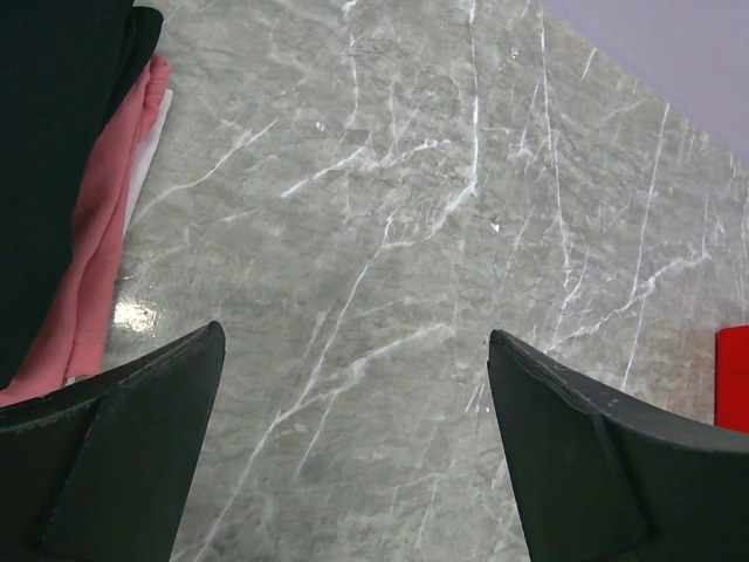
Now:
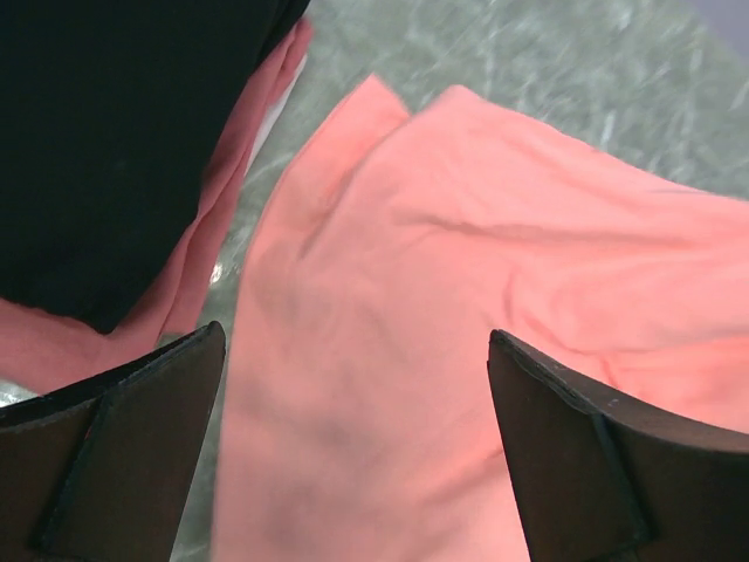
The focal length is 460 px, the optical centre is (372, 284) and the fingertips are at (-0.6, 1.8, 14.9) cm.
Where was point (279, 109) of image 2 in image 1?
[153, 146]
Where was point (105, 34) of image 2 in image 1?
out of view
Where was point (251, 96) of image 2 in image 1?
[112, 141]
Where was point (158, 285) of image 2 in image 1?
[50, 333]
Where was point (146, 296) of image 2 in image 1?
[38, 347]
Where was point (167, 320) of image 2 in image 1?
[70, 364]
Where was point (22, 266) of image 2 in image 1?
out of view
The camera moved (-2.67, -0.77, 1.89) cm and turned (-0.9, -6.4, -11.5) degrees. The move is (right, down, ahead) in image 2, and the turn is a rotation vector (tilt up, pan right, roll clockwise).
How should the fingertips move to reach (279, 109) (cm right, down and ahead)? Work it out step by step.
Same point in image 1: (153, 146)
Lens distortion: small
Corrected for the turn = (153, 146) rotated by (0.9, 6.4, 11.5) degrees = (243, 110)
Shift in x = 243 − 279 = -36 px
Pixels from centre = 243 − 372 = -129 px
Depth = (focal length × move right − pixels from centre × move ahead) ÷ shift = (460 × (-2.67) − (-129) × 1.89) ÷ (-36) = (-1228.2 − (-243.81)) ÷ (-36) = -984.39 ÷ (-36) = 27.3 cm
Right of the camera = (x − centre x) × depth ÷ focal length = (279 − 372) × 27.3 ÷ 460 = -5.5 cm
Down from the camera = (y − centre y) × depth ÷ focal length = (109 − 284) × 27.3 ÷ 460 = -10.4 cm
From the fingertips = (right, down, depth) − fingertips = (-5.5, -10.4, 27.3) − (-0.6, 1.8, 14.9) = (-4.9, -12.2, 12.4) cm
Between the fingers? no
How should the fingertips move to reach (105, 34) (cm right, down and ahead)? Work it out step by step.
Same point in image 1: out of view, so can't triangulate
Depth ≈ 15.2 cm
Right of the camera ≈ -9.0 cm
Down from the camera ≈ -8.4 cm
From the fingertips = (right, down, depth) − fingertips = (-9.0, -8.4, 15.2) − (-0.6, 1.8, 14.9) = (-8.4, -10.2, 0.3) cm
Between the fingers? no
